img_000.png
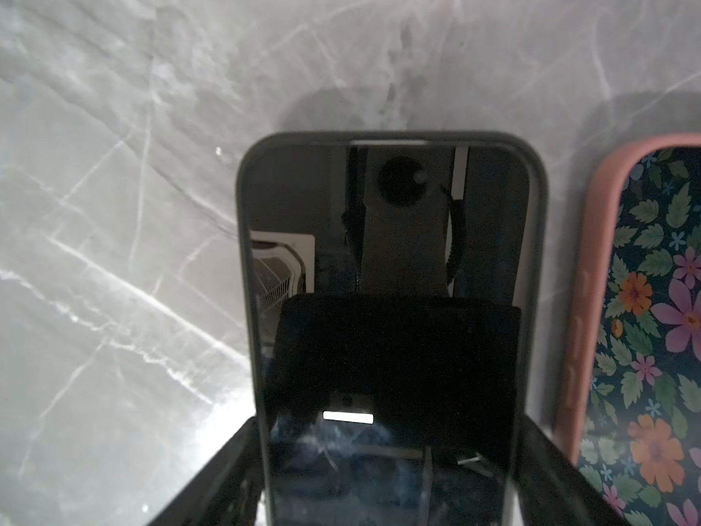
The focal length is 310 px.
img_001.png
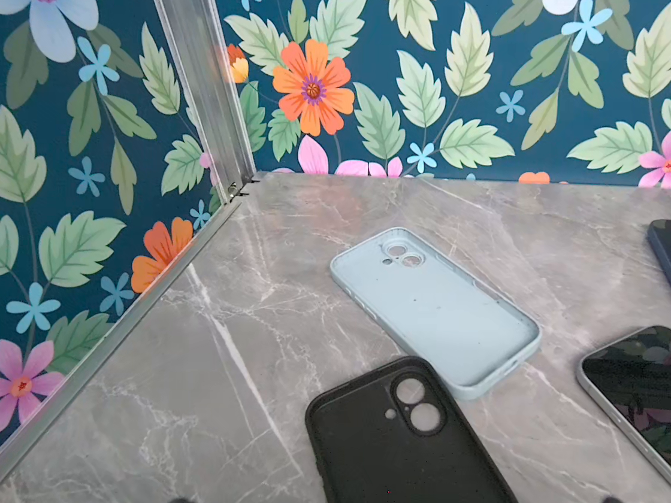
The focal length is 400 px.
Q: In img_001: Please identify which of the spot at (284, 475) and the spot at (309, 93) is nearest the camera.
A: the spot at (284, 475)
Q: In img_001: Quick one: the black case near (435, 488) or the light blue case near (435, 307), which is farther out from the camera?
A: the light blue case
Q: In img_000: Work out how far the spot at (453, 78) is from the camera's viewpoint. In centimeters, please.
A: 8 cm
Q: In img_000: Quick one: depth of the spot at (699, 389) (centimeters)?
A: 8 cm
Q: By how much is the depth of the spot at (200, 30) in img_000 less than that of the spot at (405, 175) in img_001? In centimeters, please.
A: 38 cm
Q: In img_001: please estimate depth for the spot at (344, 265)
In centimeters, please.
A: 31 cm
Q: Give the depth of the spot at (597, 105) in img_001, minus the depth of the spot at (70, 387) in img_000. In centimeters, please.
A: 26 cm
